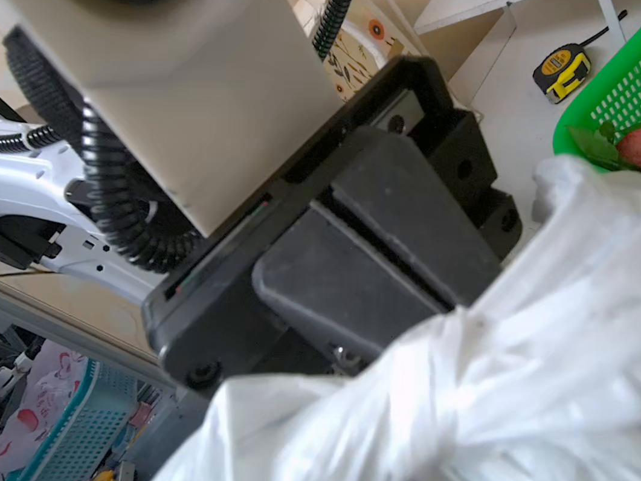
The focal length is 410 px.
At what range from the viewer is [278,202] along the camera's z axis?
0.100 metres

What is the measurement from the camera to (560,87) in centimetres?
50.4

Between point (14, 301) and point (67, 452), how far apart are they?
1.009ft

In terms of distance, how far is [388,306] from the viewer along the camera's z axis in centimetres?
7.6

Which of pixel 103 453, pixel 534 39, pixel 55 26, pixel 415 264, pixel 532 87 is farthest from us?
pixel 103 453

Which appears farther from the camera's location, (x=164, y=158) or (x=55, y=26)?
(x=164, y=158)

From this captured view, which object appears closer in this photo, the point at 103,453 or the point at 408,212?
the point at 408,212

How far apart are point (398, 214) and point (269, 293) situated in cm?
3.1

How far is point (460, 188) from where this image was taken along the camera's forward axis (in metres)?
0.122

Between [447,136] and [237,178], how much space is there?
0.195 ft

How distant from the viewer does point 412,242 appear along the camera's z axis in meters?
0.078

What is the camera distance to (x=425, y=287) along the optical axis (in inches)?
3.04

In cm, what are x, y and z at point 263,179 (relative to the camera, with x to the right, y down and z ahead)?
(-1.4, -1.6, 11.2)

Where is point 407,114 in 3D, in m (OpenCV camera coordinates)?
(0.026, -0.034, 0.114)

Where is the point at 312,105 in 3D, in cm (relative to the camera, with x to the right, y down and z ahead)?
(-0.1, -3.4, 10.8)

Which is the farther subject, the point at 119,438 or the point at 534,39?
the point at 119,438

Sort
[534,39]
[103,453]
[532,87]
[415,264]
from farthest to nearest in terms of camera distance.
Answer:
[103,453]
[534,39]
[532,87]
[415,264]

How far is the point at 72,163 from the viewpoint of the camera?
0.876 ft

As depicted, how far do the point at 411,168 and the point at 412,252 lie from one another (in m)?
0.019

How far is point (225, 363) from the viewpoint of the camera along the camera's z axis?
0.321 ft

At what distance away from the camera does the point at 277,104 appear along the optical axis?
0.101m

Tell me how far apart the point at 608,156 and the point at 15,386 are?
1361mm

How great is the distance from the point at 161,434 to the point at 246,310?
80.1 cm
